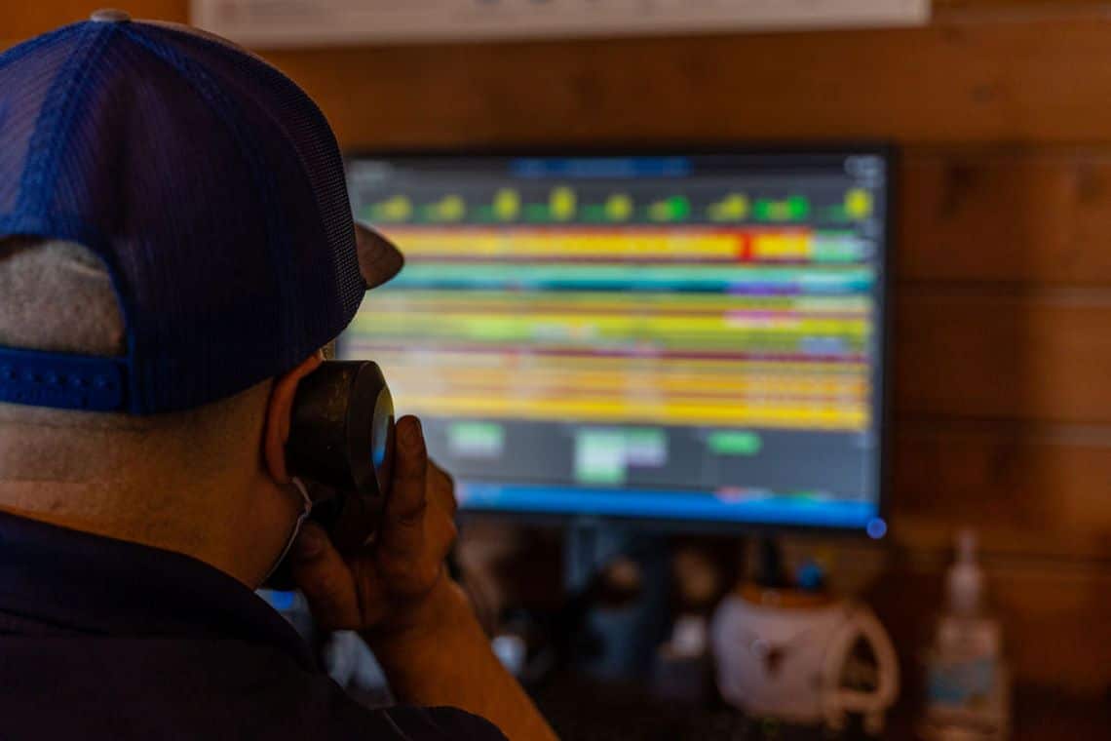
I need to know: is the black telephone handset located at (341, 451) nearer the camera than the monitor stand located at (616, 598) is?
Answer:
Yes
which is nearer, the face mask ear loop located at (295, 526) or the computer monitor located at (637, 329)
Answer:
face mask ear loop
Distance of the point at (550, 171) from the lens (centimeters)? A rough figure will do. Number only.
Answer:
187
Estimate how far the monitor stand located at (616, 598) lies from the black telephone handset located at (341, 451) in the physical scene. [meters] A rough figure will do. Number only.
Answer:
0.78
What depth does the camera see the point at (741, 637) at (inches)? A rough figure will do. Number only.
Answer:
69
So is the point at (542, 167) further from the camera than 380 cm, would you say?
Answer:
No
